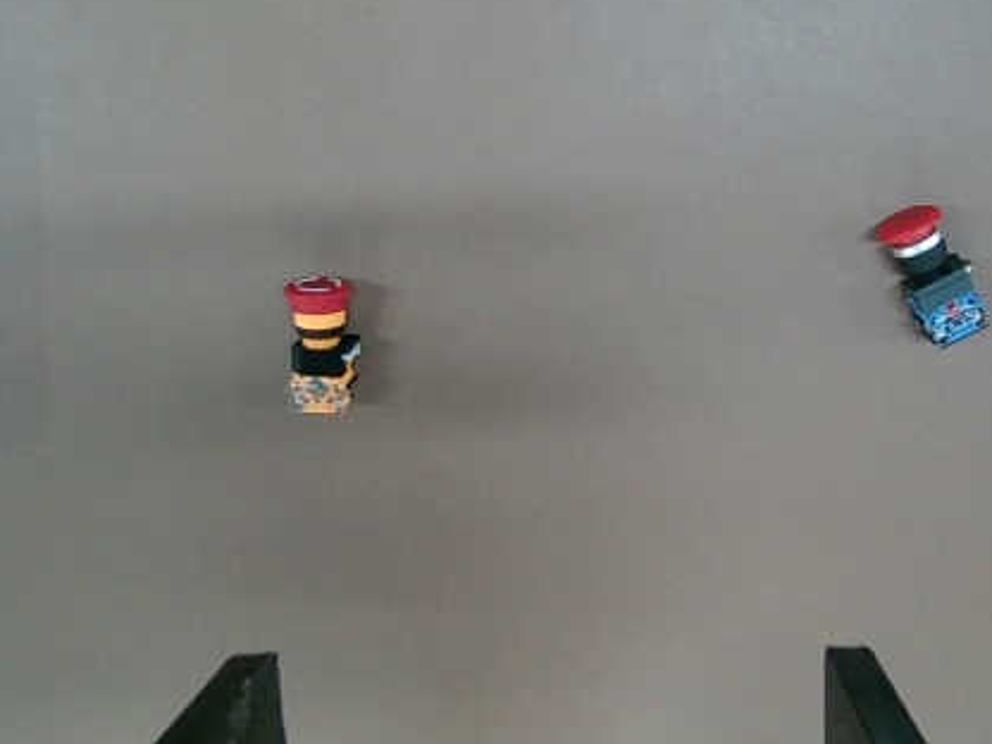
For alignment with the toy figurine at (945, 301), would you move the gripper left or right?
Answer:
right
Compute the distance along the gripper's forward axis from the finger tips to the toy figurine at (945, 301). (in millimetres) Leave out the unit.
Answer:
372
